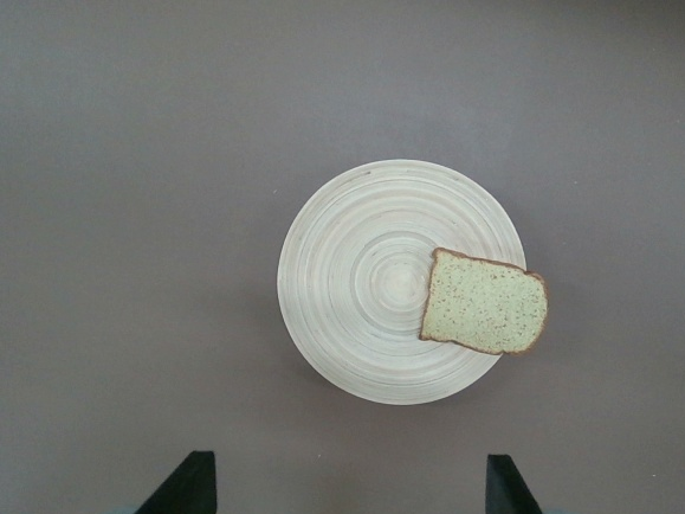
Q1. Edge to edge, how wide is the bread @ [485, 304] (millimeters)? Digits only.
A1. 140

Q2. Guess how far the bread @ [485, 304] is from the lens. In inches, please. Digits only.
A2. 21.3

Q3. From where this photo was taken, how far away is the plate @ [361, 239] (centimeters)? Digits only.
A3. 56.9

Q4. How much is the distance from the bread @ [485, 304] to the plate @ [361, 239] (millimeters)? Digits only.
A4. 170

